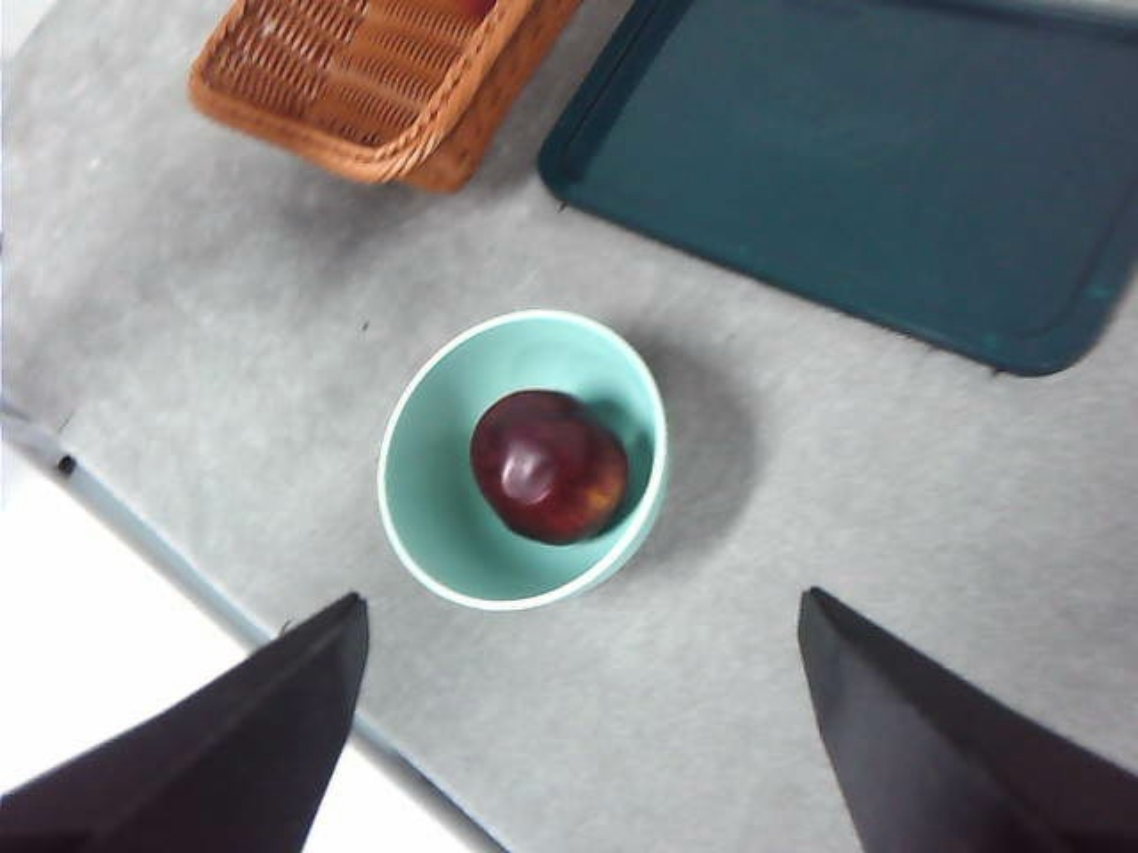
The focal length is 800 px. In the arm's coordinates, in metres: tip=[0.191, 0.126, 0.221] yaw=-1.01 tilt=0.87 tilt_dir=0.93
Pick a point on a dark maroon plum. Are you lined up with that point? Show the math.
Dark maroon plum: at (552, 470)
Spot straight below the gripper: (796, 717)
Error right in the picture ~ -0.071 m
Error up in the picture ~ 0.082 m
Picture right, in the arm's axes = (cos(yaw), sin(yaw)) = (cos(-1.01), sin(-1.01)) = (0.532, -0.847)
Picture up, in the arm's axes = (-sin(yaw), cos(yaw)) = (0.847, 0.532)
Move = error right * picture right + error up * picture up = -0.071 * (0.532, -0.847) + 0.082 * (0.847, 0.532) = (0.032, 0.104) m
Target = tip + move = (0.191, 0.126) + (0.032, 0.104) = (0.223, 0.230) m
Distance to move = sqrt(0.032**2 + 0.104**2) = 0.109 m
Lined up (within 0.02 m)? 0.109 >= 0.02, so no
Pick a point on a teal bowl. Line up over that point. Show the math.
Teal bowl: at (448, 537)
Spot straight below the gripper: (796, 717)
Error right in the picture ~ -0.131 m
Error up in the picture ~ 0.070 m
Picture right, in the arm's axes = (cos(yaw), sin(yaw)) = (cos(-1.01), sin(-1.01)) = (0.532, -0.847)
Picture up, in the arm's axes = (-sin(yaw), cos(yaw)) = (0.847, 0.532)
Move = error right * picture right + error up * picture up = -0.131 * (0.532, -0.847) + 0.070 * (0.847, 0.532) = (-0.010, 0.148) m
Target = tip + move = (0.191, 0.126) + (-0.010, 0.148) = (0.181, 0.274) m
Distance to move = sqrt((-0.010)**2 + 0.148**2) = 0.148 m
Lined up before moving (within 0.02 m)? 0.148 >= 0.02, so no
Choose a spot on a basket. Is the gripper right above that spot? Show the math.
Basket: at (381, 89)
Spot straight below the gripper: (796, 717)
Error right in the picture ~ -0.199 m
Error up in the picture ~ 0.347 m
Picture right, in the arm's axes = (cos(yaw), sin(yaw)) = (cos(-1.01), sin(-1.01)) = (0.532, -0.847)
Picture up, in the arm's axes = (-sin(yaw), cos(yaw)) = (0.847, 0.532)
Move = error right * picture right + error up * picture up = -0.199 * (0.532, -0.847) + 0.347 * (0.847, 0.532) = (0.188, 0.353) m
Target = tip + move = (0.191, 0.126) + (0.188, 0.353) = (0.379, 0.479) m
Distance to move = sqrt(0.188**2 + 0.353**2) = 0.400 m
Lined up (within 0.02 m)? 0.400 >= 0.02, so no
